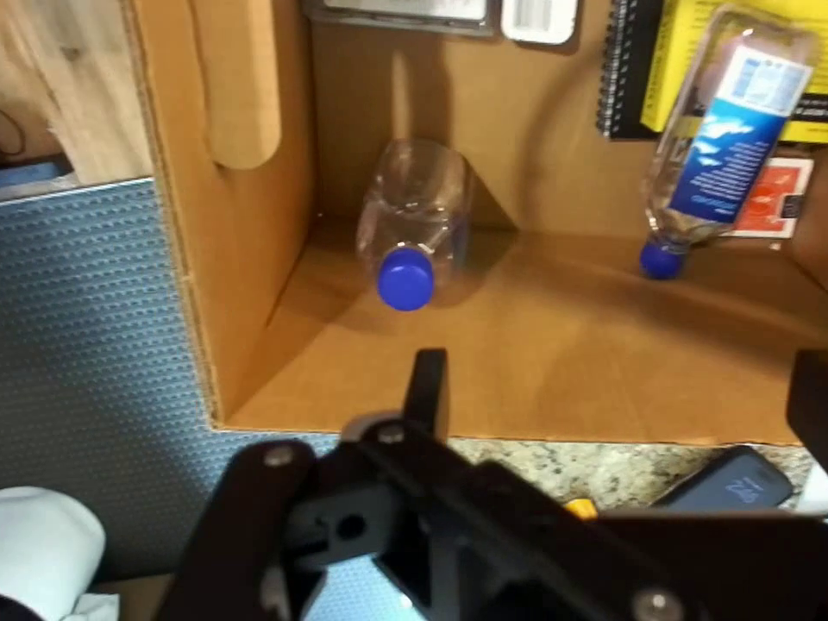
### I need the width of the blue cap. Use cm.
Approximately 3.0 centimetres

### How far is the blue cap from where the picture was taken in cm?
Approximately 33.5 centimetres

### Say which is nearer to the lens: the tilted labelled bottle or the phone.
The tilted labelled bottle

### If I'm looking through this camera, how far away is the box in cm?
Approximately 32.8 centimetres

